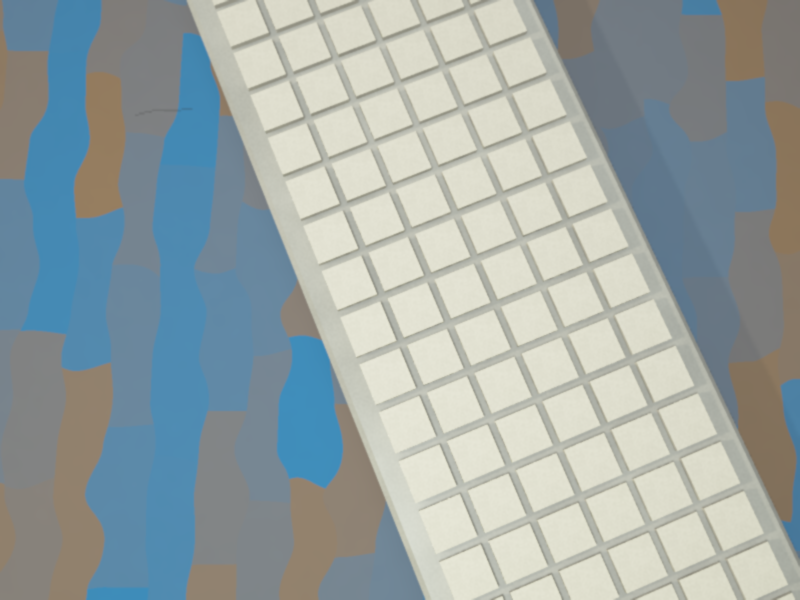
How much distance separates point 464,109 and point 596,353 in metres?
0.108

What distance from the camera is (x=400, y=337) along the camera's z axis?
1.100ft

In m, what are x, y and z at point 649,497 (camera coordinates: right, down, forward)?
(0.090, 0.071, 0.322)

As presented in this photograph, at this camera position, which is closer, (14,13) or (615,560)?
(615,560)

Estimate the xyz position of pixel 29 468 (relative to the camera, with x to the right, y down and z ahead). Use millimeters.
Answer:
(-140, 64, 339)

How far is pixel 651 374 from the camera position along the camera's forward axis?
330mm

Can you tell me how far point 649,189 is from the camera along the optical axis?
0.361m

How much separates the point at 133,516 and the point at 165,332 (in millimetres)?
70

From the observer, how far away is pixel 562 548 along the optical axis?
31.9 centimetres

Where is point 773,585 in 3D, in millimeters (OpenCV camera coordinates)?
(132, 101, 317)

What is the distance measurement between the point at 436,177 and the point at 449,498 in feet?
0.398

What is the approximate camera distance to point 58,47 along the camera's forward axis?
1.218ft

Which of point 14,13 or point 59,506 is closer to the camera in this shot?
point 59,506

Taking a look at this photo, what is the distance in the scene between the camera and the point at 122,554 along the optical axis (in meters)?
0.334

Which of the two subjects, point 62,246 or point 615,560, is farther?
point 62,246

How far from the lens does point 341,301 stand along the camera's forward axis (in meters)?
0.335

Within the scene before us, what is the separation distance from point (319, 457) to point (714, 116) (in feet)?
0.691

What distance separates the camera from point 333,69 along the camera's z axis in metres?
0.352

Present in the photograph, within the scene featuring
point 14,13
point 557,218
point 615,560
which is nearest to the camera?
point 615,560

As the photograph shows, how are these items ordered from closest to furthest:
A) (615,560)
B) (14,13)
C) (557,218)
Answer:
(615,560)
(557,218)
(14,13)

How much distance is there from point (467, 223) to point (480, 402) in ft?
0.222

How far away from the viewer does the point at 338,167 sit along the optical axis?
0.344 meters

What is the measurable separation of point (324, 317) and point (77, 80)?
0.146m
